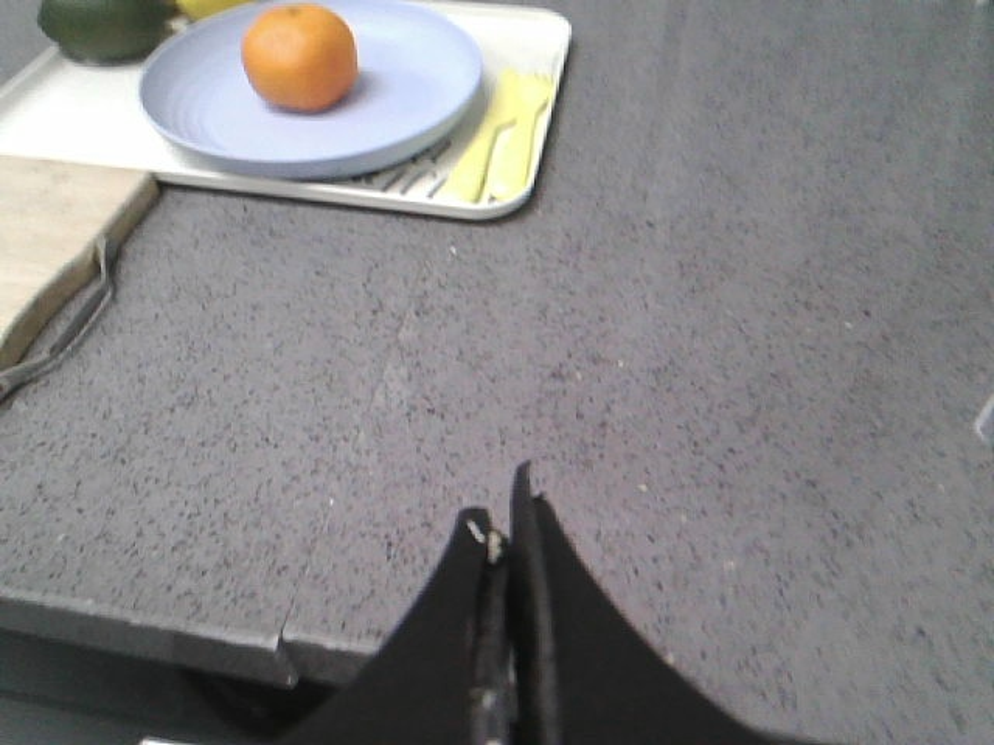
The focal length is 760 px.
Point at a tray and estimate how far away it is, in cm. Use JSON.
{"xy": [70, 112], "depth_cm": 53.4}
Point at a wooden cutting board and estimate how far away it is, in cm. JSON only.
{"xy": [56, 205], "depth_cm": 43.9}
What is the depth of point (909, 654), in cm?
27.7
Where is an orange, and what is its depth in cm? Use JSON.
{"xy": [298, 47], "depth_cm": 48.2}
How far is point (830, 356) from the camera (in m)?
0.378
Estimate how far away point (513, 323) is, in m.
0.393
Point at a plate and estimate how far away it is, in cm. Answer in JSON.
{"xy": [415, 86], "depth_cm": 55.9}
